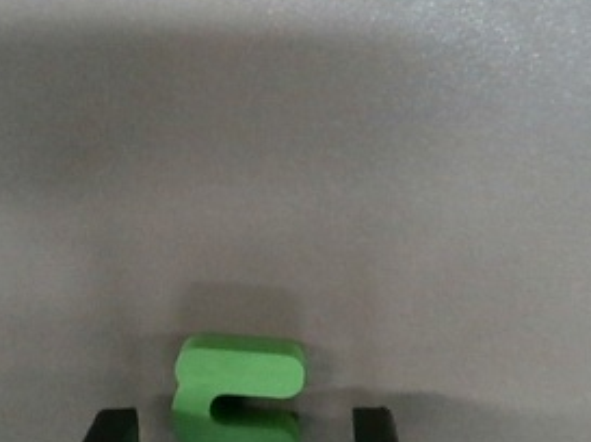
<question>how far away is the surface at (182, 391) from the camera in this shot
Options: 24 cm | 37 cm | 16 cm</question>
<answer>16 cm</answer>
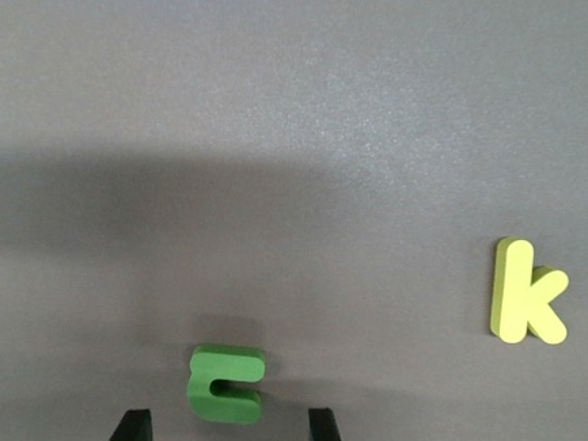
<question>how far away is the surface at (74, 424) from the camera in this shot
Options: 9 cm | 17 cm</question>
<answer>17 cm</answer>
